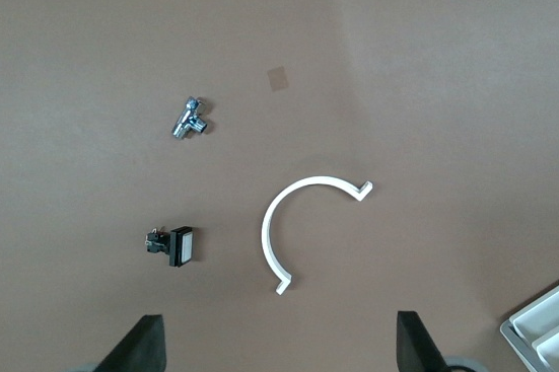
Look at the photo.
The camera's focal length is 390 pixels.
The gap between the jaw tips and the white curved strip is about 14.5in.
